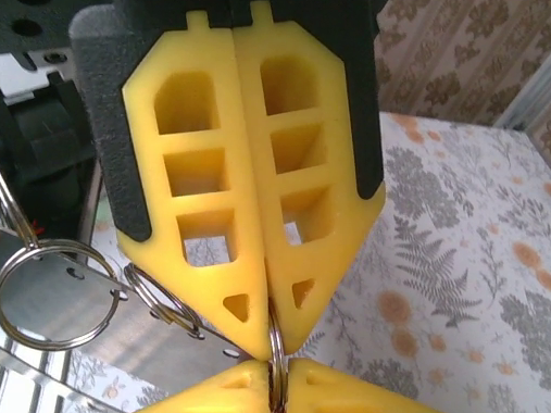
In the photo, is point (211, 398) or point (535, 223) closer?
point (211, 398)

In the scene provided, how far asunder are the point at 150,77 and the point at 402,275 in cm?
46.9

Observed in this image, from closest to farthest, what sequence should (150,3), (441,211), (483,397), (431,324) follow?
(150,3)
(483,397)
(431,324)
(441,211)

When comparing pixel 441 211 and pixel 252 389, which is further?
pixel 441 211

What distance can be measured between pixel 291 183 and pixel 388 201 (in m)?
0.516

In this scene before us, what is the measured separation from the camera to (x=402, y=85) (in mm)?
763

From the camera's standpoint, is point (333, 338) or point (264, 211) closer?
point (264, 211)

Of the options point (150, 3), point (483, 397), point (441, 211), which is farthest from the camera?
point (441, 211)

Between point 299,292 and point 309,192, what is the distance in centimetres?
2.0

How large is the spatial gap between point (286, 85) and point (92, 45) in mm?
35

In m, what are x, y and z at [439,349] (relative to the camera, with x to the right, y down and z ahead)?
(0.173, 0.151, 0.443)

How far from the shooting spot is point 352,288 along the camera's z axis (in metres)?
0.467

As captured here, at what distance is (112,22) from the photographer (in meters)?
0.069

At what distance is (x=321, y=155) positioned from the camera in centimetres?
8.2

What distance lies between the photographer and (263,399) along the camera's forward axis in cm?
7.1

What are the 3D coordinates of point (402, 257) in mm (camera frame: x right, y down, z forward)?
(154, 62, 515)

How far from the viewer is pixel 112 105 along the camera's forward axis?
0.232 ft

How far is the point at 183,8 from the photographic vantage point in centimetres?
7.1

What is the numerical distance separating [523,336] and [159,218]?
52.8 centimetres

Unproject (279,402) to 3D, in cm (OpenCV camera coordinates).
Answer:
(0.1, 3.9, 8.4)

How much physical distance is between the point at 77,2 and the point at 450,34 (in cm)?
72.9

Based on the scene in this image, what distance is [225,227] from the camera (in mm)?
87

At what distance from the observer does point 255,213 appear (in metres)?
0.078
